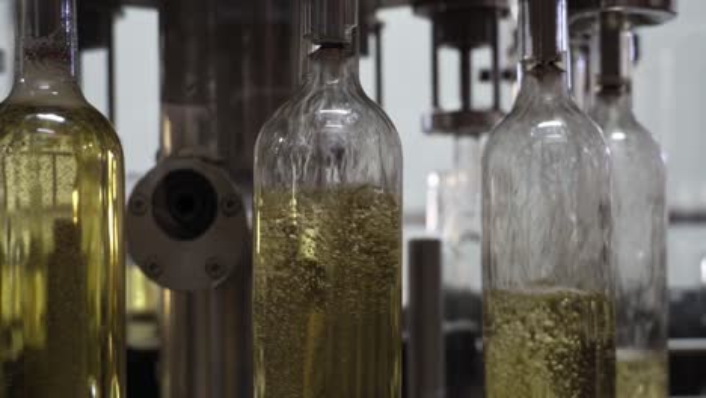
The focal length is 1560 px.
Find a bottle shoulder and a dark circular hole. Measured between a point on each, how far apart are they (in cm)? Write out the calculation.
Bottle shoulder: pixel (329, 143), depth ~ 82.9 cm
Dark circular hole: pixel (184, 204), depth ~ 90.3 cm
Difference in the image plane ~ 9.1 cm
Depth difference = 90.3 - 82.9 = 7.4 cm
Distance = sqrt(difference in the image plane**2 + depth difference**2) = sqrt(9.1**2 + 7.4**2) = 11.7 cm
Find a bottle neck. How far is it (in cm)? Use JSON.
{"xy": [616, 55], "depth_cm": 99.3}
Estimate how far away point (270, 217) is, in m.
0.829
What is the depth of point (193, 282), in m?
0.892
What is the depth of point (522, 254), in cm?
87.8
